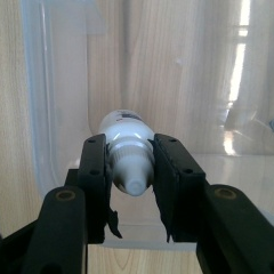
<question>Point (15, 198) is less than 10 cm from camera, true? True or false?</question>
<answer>False</answer>
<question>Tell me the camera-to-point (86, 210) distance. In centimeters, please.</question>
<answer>6.9 cm</answer>
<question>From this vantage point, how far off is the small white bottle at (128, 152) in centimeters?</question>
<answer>9.5 cm</answer>
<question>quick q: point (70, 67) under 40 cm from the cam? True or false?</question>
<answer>True</answer>
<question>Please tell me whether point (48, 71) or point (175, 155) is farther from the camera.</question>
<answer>Point (48, 71)</answer>
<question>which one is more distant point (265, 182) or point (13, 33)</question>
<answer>Point (265, 182)</answer>
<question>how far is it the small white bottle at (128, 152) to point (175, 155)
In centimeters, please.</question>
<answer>1.8 cm</answer>
